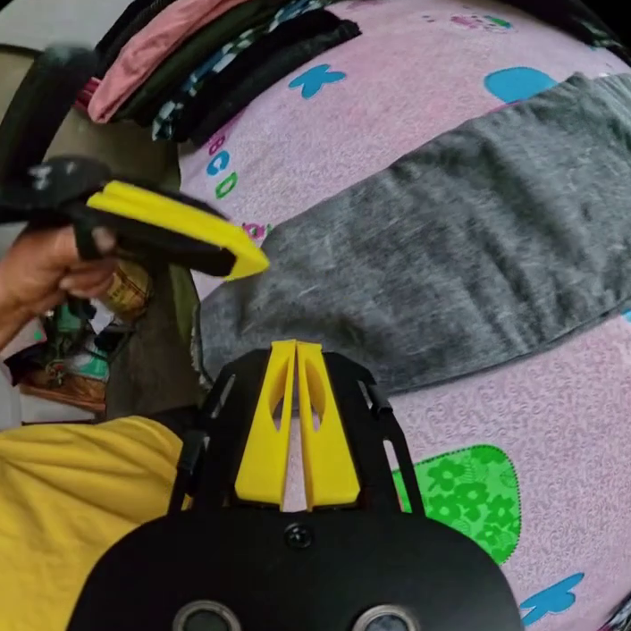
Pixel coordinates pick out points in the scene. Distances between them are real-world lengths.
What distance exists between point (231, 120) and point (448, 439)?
0.48 metres

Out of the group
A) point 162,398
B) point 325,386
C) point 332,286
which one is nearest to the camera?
point 325,386

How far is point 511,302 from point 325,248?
0.451 ft

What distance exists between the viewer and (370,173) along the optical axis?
0.20 metres

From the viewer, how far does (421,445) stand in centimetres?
13.7

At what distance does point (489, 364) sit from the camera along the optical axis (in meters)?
0.13

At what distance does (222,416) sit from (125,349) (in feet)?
7.57

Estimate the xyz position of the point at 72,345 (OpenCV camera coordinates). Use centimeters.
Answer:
(-213.0, 20.8, 153.8)

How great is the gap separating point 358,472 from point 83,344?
2.63 meters

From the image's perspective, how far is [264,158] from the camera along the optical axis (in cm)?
26.1

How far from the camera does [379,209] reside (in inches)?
7.21

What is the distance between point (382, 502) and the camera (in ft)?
0.17

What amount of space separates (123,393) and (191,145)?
2133mm

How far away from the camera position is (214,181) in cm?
29.3

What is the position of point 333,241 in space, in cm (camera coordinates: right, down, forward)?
(1.5, -5.7, 19.2)

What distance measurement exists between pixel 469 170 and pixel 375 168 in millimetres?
78

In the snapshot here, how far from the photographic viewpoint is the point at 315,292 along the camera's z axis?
7.46 inches

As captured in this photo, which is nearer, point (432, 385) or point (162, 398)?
point (432, 385)

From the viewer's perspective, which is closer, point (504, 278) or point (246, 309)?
point (504, 278)

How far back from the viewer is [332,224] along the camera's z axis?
19.5 cm

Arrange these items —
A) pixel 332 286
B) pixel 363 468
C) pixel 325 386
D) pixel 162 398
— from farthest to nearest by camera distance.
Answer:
pixel 162 398 > pixel 332 286 > pixel 325 386 > pixel 363 468

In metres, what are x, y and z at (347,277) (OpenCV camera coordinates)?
(0.023, -0.028, 0.183)

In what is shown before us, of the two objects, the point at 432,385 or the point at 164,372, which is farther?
the point at 164,372
